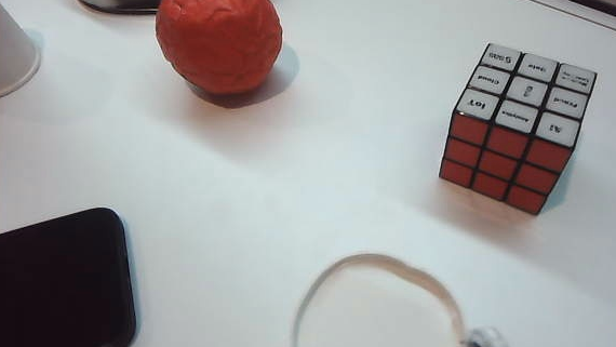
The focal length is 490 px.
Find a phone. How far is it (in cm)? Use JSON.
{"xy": [59, 276], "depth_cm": 24.1}
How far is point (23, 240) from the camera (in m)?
0.253
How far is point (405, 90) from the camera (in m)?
0.328
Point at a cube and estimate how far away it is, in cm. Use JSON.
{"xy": [519, 111], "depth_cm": 23.8}
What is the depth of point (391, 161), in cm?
29.3
